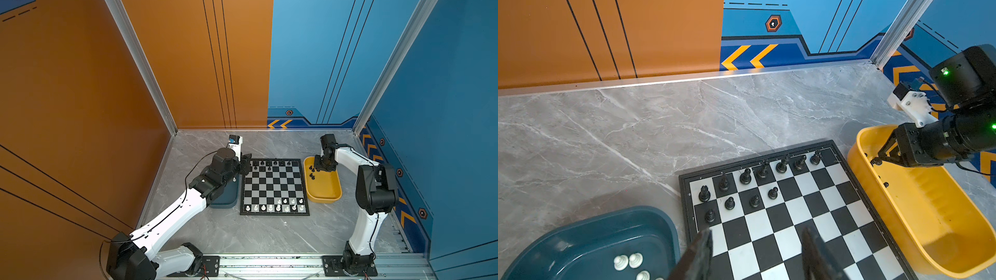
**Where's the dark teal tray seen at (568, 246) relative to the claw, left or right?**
Left

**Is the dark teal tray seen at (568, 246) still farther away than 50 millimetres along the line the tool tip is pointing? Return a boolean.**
True

